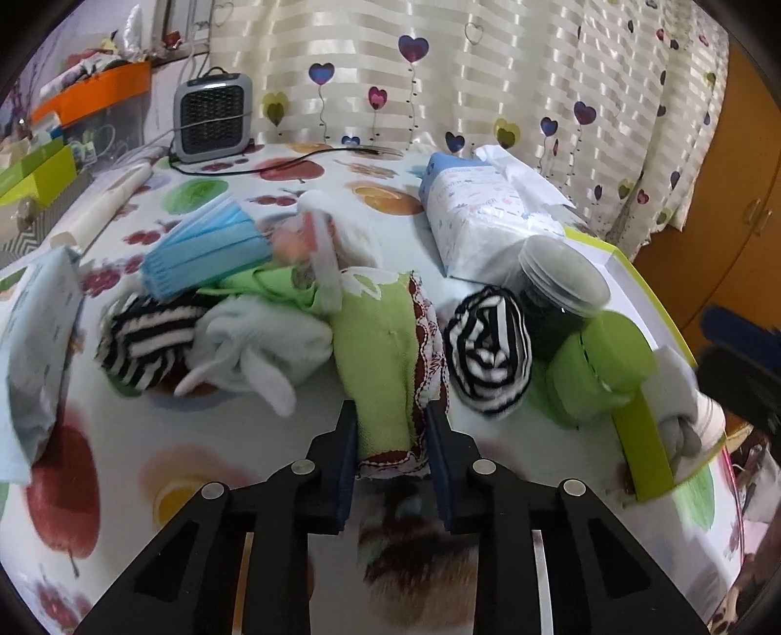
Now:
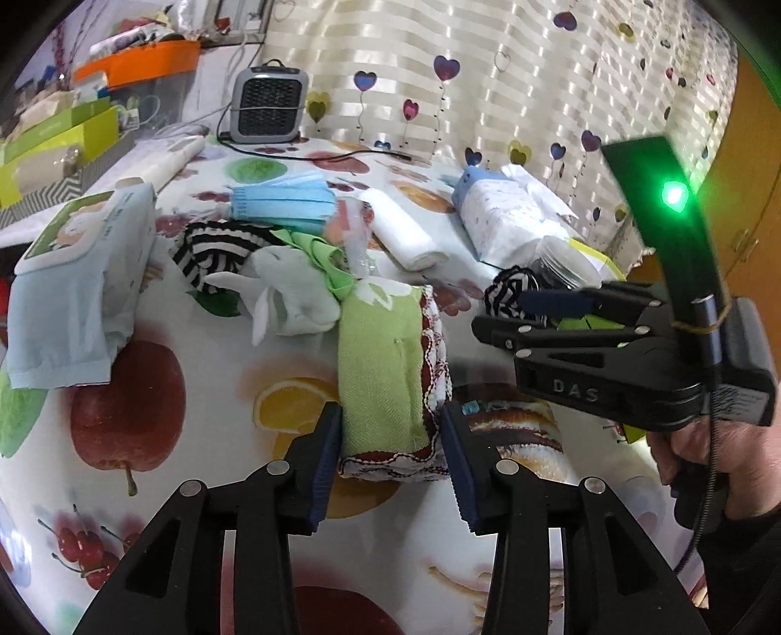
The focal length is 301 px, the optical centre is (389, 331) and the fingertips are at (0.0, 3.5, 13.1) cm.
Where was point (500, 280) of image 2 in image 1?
[465, 309]
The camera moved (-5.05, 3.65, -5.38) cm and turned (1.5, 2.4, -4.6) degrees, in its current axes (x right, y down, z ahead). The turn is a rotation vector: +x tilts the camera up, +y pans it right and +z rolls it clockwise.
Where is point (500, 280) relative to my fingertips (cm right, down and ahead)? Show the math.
Same point in image 1: (465, 309)
Lens distortion: too large to triangulate
Depth by eye ≈ 22.4 cm
Right of the camera ≈ 8.7 cm
Down from the camera ≈ -4.1 cm
From the fingertips = (right, down, depth) − fingertips = (8.7, -4.1, 22.4) − (0.0, 3.5, 13.1) = (8.7, -7.6, 9.3) cm
Between the fingers? no
